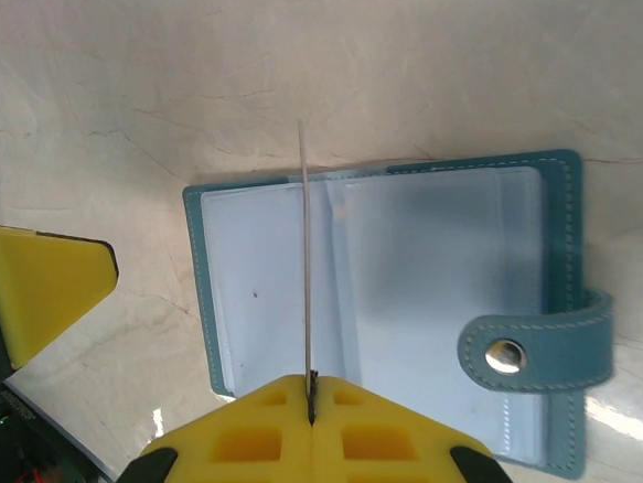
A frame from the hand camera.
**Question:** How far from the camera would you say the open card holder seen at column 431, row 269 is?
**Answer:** Depth: 147 mm.

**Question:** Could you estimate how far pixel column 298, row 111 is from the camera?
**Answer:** It's 170 mm away.

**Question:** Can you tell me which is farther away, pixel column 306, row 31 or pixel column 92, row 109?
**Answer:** Pixel column 92, row 109 is further.

